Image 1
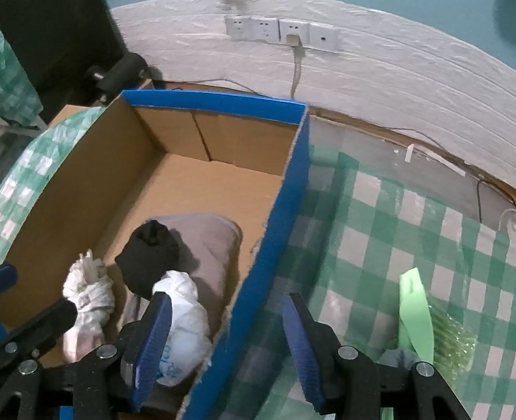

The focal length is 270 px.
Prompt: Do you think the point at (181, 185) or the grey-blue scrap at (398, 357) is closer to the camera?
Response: the grey-blue scrap at (398, 357)

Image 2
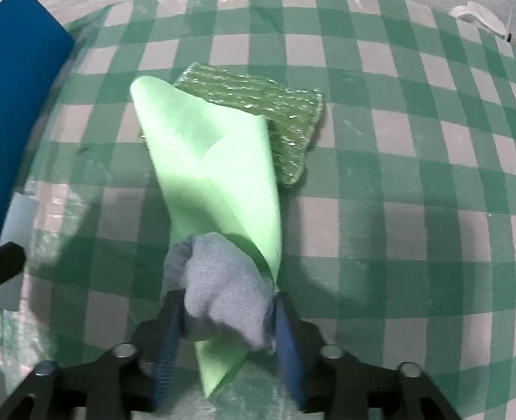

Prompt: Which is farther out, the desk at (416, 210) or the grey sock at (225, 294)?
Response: the desk

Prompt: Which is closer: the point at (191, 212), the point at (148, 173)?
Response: the point at (191, 212)

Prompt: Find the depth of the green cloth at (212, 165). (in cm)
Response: 13.9cm

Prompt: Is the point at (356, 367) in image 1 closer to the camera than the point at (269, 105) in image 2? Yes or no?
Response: yes

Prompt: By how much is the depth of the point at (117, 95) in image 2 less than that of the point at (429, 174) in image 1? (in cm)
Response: 57.4cm

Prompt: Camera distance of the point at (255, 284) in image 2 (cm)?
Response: 11.1cm

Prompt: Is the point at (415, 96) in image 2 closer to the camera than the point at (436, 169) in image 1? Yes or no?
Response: yes

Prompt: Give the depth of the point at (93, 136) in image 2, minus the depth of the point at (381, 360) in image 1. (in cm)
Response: -3.8cm

